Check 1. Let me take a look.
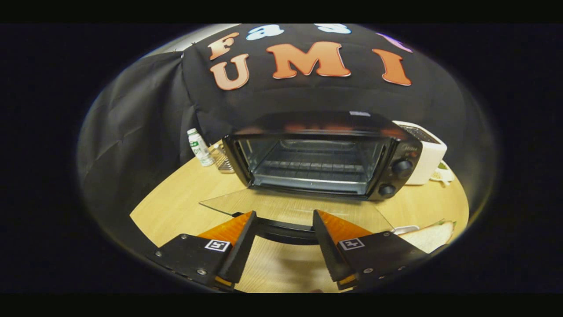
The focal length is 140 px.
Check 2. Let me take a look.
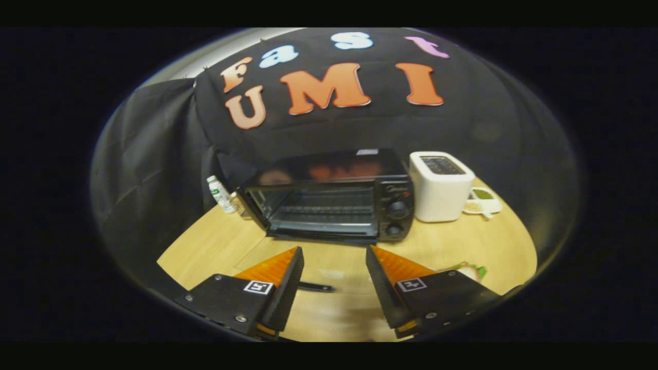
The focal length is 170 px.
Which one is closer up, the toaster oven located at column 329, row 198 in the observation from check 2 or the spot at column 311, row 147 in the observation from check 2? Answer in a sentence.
The toaster oven located at column 329, row 198 in the observation from check 2 is nearer the lens.

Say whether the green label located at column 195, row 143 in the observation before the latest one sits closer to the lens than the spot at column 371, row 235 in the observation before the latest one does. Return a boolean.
False

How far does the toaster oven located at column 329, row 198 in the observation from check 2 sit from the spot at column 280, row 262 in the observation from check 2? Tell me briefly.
Around 0.39 m, point to point.

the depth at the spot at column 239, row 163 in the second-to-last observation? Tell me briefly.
The depth is 0.31 m.

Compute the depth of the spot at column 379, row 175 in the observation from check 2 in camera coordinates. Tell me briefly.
The depth is 0.26 m.

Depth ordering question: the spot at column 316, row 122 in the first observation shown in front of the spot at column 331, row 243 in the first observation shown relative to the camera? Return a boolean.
False

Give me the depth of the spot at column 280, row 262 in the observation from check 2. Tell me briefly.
Around 0.11 m.

